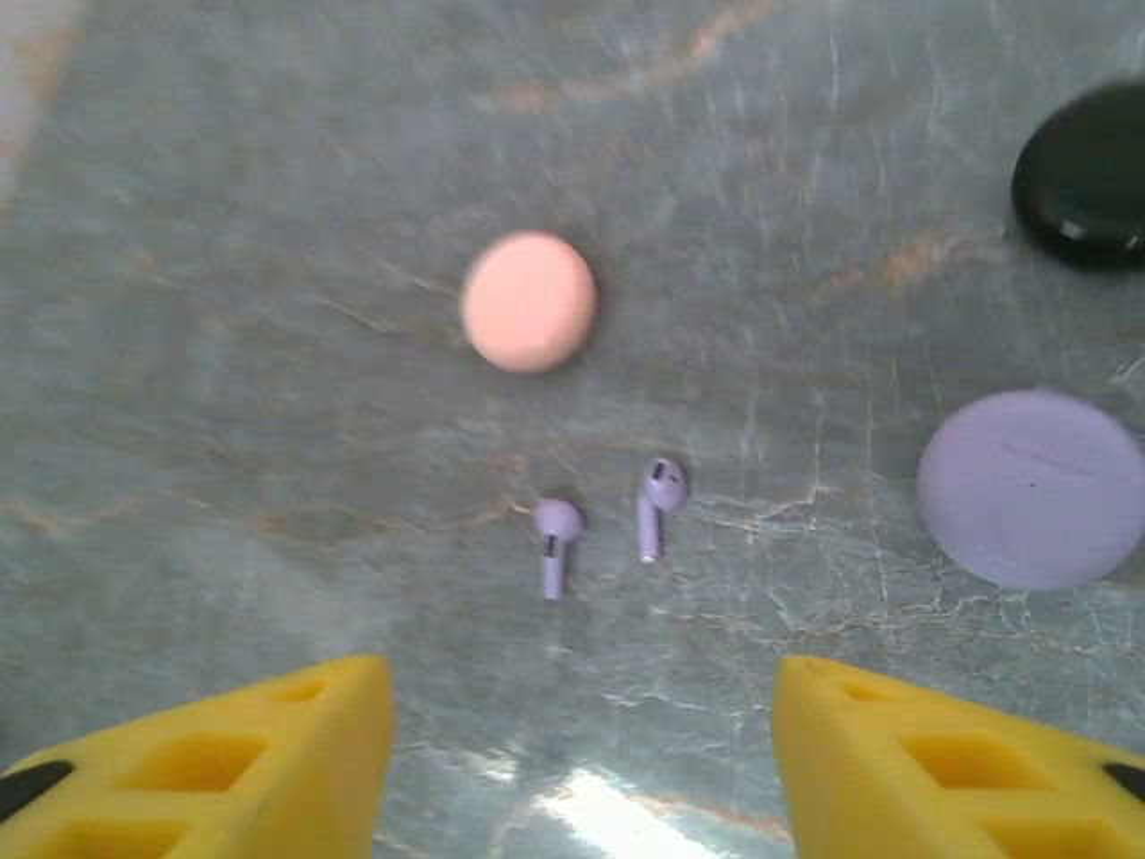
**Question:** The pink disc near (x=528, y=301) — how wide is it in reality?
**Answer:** 49 mm.

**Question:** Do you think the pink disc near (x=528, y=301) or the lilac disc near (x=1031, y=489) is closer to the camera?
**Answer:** The lilac disc.

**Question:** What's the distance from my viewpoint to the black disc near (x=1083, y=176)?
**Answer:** 174 mm.

